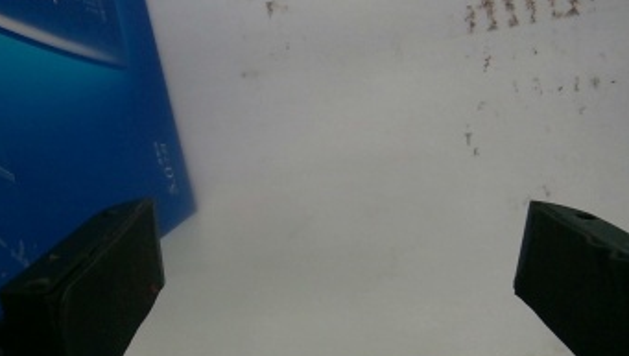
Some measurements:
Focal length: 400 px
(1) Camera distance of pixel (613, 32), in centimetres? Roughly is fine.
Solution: I'd say 24 cm.
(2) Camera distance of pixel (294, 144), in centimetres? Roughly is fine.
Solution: I'd say 26 cm.
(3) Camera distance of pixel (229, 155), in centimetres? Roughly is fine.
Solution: I'd say 26 cm.
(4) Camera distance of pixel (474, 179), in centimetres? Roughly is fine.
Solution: I'd say 26 cm.
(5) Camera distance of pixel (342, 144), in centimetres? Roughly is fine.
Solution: I'd say 26 cm.
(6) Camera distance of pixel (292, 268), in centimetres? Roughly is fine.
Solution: I'd say 27 cm.
